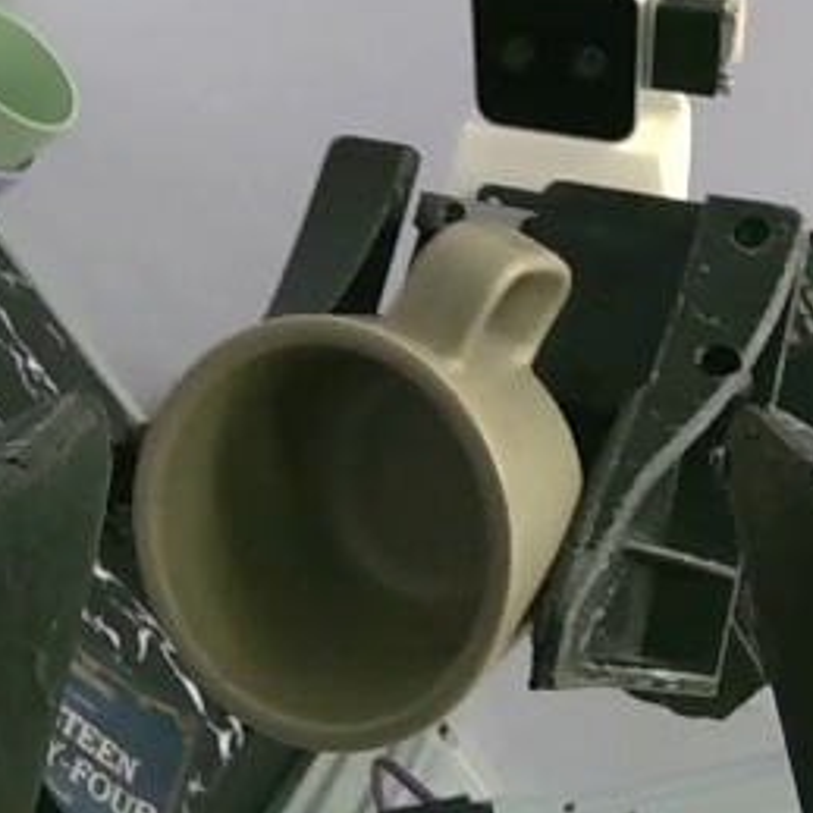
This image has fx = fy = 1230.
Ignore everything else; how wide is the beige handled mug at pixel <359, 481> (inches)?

Best guess: 2.8 in.

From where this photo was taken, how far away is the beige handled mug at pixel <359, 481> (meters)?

I'd estimate 0.214 m.

